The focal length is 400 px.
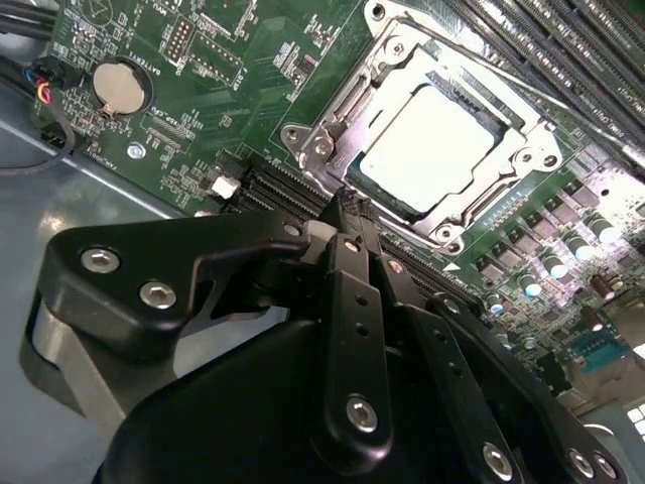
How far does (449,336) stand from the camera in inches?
3.74

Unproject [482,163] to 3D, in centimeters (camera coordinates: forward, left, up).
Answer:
(16.3, -6.6, 3.1)

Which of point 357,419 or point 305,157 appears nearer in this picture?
point 357,419

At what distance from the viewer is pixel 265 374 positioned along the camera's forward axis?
70 millimetres

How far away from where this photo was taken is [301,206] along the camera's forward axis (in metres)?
0.185

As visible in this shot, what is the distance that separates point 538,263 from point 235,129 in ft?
0.517

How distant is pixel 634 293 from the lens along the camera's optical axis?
20.1 cm

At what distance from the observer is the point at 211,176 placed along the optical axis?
0.592 feet

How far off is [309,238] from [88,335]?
61mm

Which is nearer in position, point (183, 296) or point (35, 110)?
point (183, 296)

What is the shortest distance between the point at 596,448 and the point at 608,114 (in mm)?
130

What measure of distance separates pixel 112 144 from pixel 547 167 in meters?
0.188

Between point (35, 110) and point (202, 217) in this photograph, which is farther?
point (35, 110)

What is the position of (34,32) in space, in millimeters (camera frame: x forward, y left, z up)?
(159, 115, 83)

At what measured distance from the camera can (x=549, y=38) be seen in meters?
0.141

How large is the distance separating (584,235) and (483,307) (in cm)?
5.8

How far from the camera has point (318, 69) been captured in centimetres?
15.3

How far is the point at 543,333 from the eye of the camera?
0.223m

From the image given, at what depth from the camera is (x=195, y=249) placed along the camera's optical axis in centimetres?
8.5

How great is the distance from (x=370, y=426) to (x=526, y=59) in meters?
0.143

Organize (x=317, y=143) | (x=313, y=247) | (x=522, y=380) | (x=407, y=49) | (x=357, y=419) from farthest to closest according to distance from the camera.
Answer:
(x=317, y=143) > (x=407, y=49) > (x=313, y=247) > (x=522, y=380) > (x=357, y=419)

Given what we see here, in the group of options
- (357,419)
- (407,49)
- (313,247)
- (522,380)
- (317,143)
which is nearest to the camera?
(357,419)

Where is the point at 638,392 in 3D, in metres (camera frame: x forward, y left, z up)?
(0.198, -0.159, -0.077)
